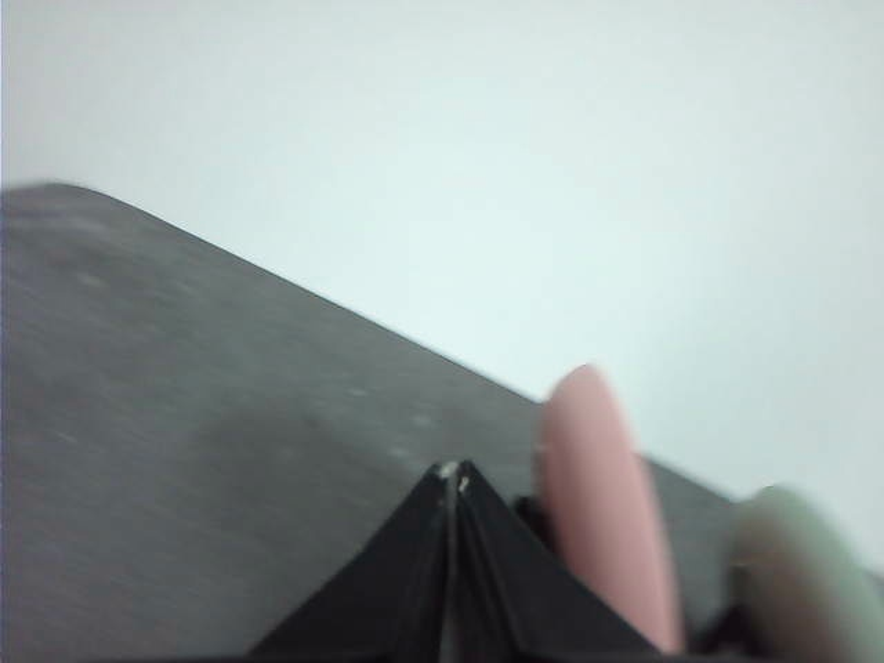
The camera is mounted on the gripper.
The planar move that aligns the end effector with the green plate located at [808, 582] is seventeen centimetres right and fifteen centimetres down.
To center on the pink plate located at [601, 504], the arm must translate right.
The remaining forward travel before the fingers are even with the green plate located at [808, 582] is fourteen centimetres.
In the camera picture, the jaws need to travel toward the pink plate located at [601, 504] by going down.
